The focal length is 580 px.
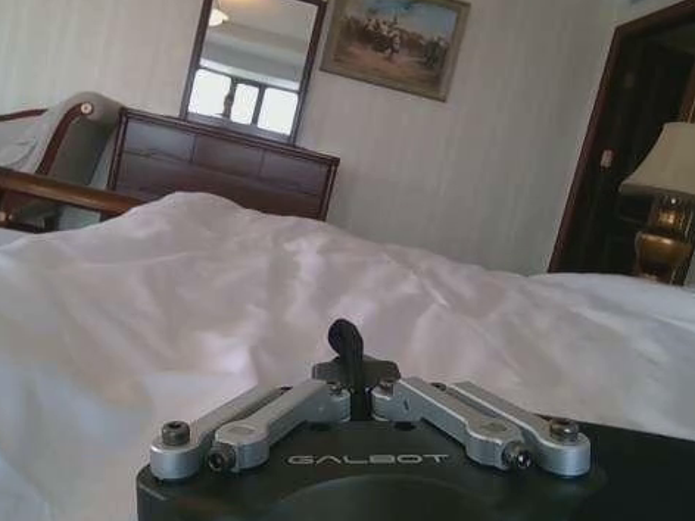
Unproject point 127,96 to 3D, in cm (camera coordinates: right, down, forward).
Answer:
(-129.8, -96.9, 332.7)

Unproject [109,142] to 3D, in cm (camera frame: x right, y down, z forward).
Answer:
(-133.5, -66.6, 317.2)

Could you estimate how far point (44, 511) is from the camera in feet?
0.669

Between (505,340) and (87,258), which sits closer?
(87,258)

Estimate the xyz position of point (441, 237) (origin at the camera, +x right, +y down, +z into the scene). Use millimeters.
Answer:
(596, -149, 3762)

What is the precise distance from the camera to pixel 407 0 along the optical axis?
347.9cm

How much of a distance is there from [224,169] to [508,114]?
1.862m

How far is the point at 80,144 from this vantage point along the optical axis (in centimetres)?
282.0

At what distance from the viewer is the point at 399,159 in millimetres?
3643

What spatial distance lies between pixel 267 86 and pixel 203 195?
2152mm

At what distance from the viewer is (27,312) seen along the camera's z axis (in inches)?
11.63

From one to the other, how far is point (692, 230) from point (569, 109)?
1.353 metres

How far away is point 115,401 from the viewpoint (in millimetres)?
278

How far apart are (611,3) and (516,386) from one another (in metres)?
3.951

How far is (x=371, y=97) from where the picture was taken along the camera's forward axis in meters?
3.554

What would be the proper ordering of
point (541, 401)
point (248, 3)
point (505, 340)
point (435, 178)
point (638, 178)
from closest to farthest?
point (541, 401) → point (505, 340) → point (638, 178) → point (248, 3) → point (435, 178)

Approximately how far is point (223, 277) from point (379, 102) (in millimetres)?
3134

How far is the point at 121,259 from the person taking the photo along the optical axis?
52.4 cm

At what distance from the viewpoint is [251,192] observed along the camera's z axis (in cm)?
304.1

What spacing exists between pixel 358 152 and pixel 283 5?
38.38 inches

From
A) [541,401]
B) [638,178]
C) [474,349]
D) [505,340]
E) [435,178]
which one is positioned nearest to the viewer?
[541,401]

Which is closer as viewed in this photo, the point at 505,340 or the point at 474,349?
the point at 474,349

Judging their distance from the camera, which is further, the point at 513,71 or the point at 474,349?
the point at 513,71
